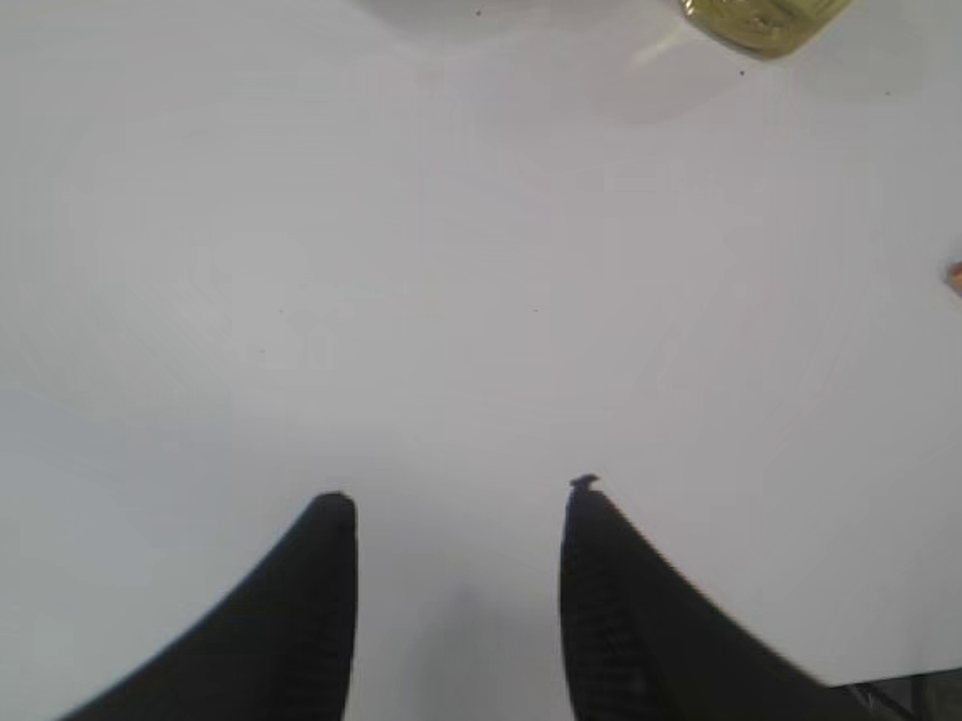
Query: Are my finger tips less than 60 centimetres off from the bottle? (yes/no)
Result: Yes
